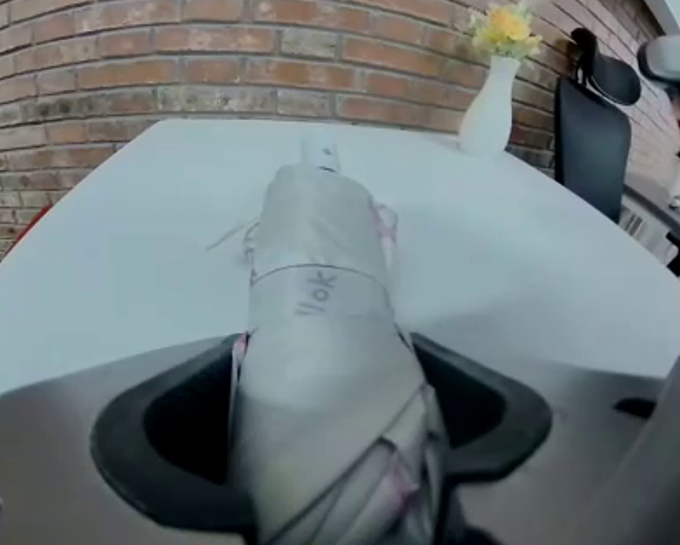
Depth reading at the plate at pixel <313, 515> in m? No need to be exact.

I can't tell, because I don't see any plate.

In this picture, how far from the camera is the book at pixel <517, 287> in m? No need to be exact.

I don't see the book anywhere in the frame.

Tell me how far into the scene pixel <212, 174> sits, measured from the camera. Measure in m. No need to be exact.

0.28 m

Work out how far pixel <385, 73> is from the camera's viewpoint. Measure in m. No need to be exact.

0.44 m

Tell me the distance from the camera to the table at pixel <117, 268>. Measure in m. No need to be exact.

0.16 m

